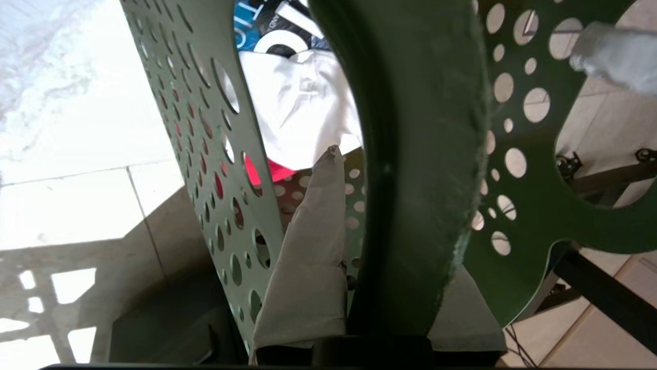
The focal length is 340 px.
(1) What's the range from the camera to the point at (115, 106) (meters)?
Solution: 0.406 meters
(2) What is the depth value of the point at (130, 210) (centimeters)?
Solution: 48.8 centimeters
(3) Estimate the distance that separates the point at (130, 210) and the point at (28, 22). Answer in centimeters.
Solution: 25.0 centimeters
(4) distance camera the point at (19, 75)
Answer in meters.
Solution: 0.349 meters
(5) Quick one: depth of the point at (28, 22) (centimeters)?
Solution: 32.9 centimeters
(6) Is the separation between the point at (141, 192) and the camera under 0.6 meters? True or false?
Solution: true
